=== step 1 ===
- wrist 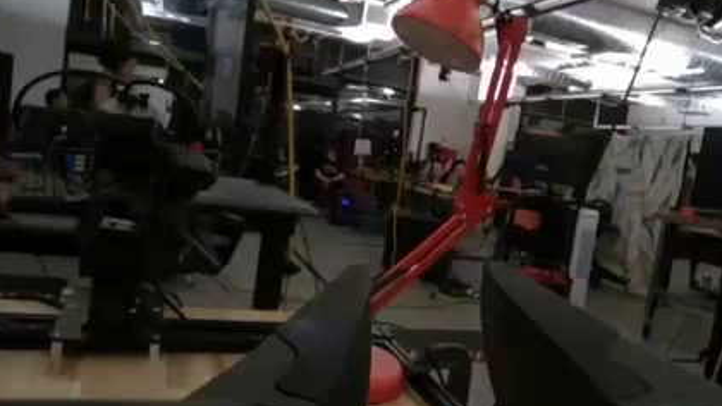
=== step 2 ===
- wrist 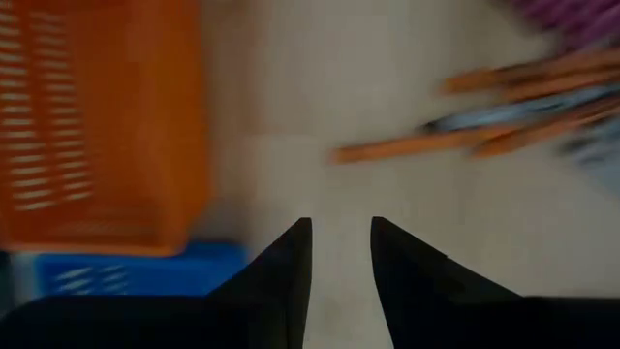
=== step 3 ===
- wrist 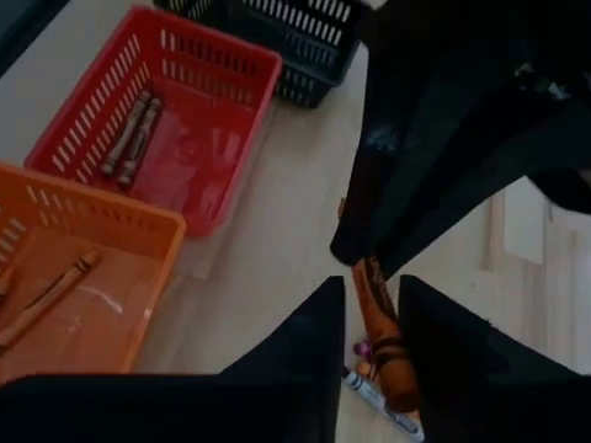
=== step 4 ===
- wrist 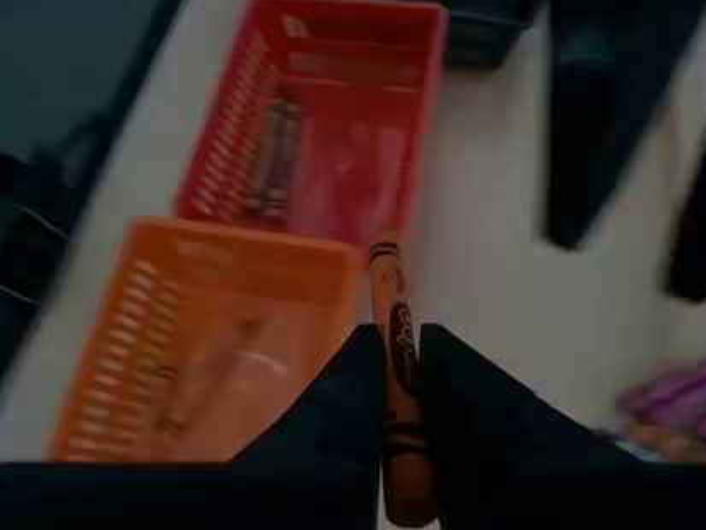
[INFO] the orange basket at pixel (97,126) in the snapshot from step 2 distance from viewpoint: 0.7 ft.
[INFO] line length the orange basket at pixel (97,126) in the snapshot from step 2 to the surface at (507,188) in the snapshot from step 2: 0.8 ft.
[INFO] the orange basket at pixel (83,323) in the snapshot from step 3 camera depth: 0.8 ft.
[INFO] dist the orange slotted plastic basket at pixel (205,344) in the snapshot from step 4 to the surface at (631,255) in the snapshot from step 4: 0.8 ft.
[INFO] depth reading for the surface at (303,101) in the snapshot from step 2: 0.6 ft.
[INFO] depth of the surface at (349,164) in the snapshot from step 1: 12.6 ft.
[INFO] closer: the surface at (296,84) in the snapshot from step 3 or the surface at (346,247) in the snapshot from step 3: The surface at (346,247) in the snapshot from step 3.
